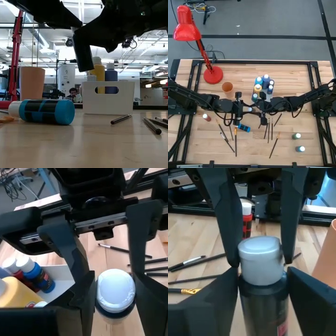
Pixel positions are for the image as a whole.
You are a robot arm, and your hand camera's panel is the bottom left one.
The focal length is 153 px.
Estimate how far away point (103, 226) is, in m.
0.156
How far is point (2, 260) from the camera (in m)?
0.481
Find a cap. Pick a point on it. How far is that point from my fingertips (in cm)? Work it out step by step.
Where the fingertips would meet: at (114, 279), depth: about 11.0 cm
Cap: at (114, 290), depth: about 9.8 cm
Forward = object depth - fingertip depth = 9.8 - 11.0 = -1.2 cm
Right of the fingertips: about -0.1 cm
Down from the fingertips: about 0.5 cm
Straight-line distance = sqrt(forward^2 + right^2 + down^2) = sqrt((-1.2)^2 + (-0.1)^2 + 0.5^2) = 1.3 cm
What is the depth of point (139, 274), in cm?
9.7
